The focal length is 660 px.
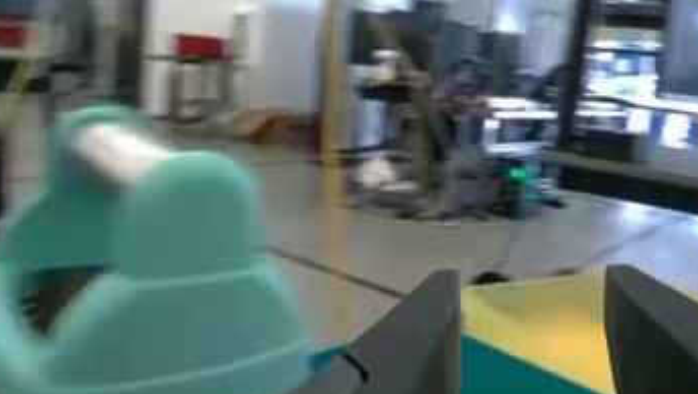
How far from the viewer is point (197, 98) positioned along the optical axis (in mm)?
6574

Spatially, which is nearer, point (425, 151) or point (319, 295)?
point (319, 295)

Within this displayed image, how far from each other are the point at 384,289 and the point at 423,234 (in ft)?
3.702

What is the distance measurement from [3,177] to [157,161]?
3572 millimetres

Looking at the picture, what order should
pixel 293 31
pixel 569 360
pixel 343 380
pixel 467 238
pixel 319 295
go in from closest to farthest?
pixel 343 380 → pixel 569 360 → pixel 319 295 → pixel 467 238 → pixel 293 31

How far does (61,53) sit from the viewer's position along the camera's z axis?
2.840 metres

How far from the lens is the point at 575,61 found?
1165 mm

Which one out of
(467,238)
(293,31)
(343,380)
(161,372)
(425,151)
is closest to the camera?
(343,380)

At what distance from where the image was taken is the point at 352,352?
3.05 inches

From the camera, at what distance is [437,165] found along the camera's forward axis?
16.165 ft

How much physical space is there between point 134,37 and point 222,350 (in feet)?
22.422

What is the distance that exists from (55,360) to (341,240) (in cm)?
390.3

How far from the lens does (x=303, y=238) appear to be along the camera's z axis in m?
4.057

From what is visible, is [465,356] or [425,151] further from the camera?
[425,151]

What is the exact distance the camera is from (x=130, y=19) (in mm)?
6546

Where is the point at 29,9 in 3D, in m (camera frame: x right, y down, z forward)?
(-1.171, -0.704, 2.667)

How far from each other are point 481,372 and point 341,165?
16.512 feet

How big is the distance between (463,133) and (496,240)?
3.382 ft

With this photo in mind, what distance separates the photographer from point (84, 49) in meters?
2.794

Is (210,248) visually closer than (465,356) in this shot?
Yes

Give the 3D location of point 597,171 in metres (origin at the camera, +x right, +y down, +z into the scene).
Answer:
(0.435, -0.043, 1.097)

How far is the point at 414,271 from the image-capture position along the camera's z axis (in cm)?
355.9

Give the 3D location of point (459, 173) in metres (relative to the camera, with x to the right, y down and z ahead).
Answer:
(0.844, -0.175, 4.905)
